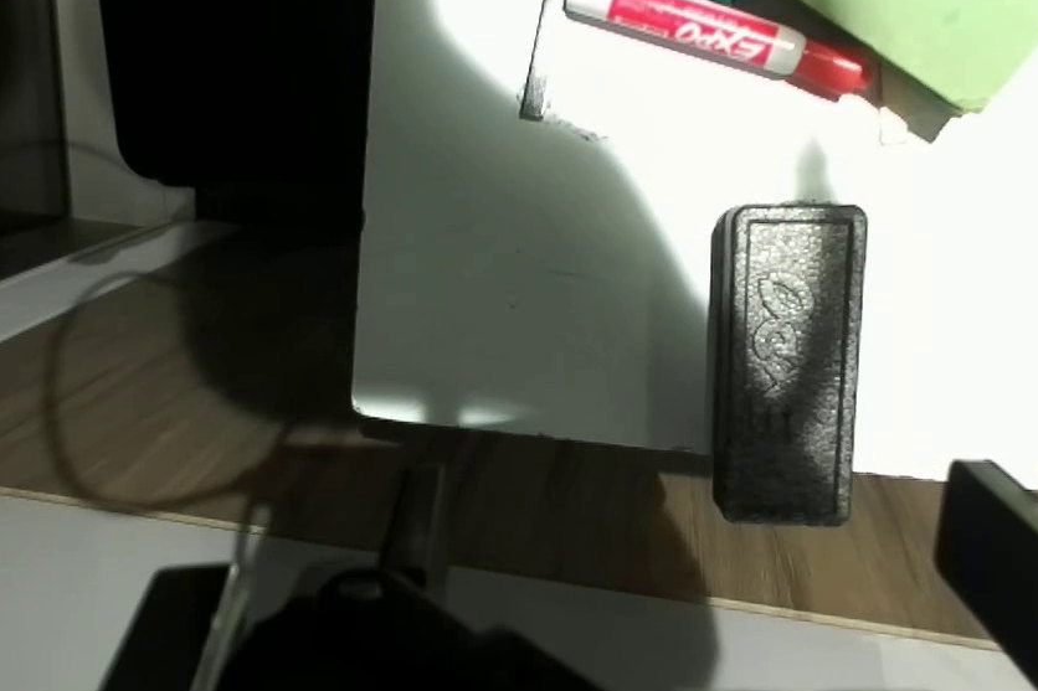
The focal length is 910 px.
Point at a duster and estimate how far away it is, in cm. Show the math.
Position in the image: (791, 365)
Edges: (775, 523), (791, 203)
Size in pixels = √((791 − 775)² + (523 − 203)²) = 320 px
Actual size ≈ 12.6 cm
Depth = focal length × actual size / size in pixels = 910 × 12.6 / 320 = 35.8 cm
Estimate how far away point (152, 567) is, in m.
0.58
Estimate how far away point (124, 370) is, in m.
0.90
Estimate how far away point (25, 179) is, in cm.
152.0
